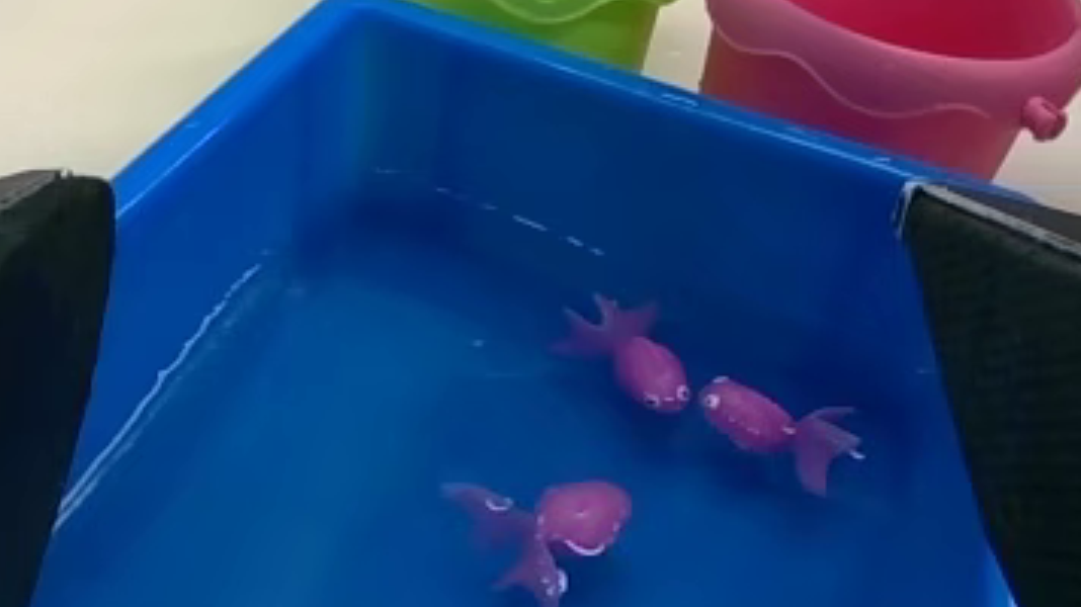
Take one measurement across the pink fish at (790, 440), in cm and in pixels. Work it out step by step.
Physical size ≈ 3.5 cm
Opposite edges: (707, 420), (852, 455)
Apparent size = sqrt((852 - 707)^2 + (455 - 420)^2) = 149 px
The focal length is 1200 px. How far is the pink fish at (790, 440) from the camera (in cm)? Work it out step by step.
Depth = focal length * physical size / apparent size = 1200 * 3.5 / 149 = 28.2 cm
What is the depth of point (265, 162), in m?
0.289
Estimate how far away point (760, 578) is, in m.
0.252
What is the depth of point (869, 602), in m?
0.248
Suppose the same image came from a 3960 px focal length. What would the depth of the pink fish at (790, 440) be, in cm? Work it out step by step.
Depth = focal length * physical size / apparent size = 3960 * 3.5 / 149 = 93.0 cm
